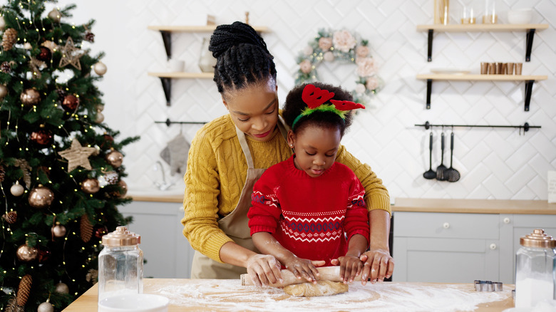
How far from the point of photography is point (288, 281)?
1.25m

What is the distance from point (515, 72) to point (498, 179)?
68 centimetres

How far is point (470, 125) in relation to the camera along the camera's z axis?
335cm

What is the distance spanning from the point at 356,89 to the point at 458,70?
0.63 metres

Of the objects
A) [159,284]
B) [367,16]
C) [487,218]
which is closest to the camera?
[159,284]

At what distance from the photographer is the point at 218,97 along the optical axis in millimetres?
3533

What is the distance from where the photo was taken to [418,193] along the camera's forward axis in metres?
3.41

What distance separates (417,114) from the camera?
3395 mm

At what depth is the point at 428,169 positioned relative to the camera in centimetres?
339

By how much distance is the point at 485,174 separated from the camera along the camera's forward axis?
11.0 ft

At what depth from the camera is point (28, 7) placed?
221cm

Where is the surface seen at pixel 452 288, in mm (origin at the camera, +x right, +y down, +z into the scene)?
(437, 332, 1304)

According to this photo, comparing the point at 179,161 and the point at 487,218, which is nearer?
the point at 487,218

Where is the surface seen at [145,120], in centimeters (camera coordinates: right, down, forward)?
(-92, -25, 362)

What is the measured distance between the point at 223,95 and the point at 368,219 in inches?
21.8

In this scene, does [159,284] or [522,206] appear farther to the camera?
[522,206]

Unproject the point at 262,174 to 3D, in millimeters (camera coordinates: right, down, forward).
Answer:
(-47, 55, 1581)

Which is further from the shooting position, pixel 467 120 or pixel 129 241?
pixel 467 120

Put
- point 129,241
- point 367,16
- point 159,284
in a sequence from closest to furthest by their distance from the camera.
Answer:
point 129,241
point 159,284
point 367,16

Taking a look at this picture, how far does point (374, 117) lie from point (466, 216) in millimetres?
904

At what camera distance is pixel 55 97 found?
217 centimetres

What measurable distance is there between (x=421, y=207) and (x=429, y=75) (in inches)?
33.9

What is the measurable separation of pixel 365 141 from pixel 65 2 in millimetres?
2160
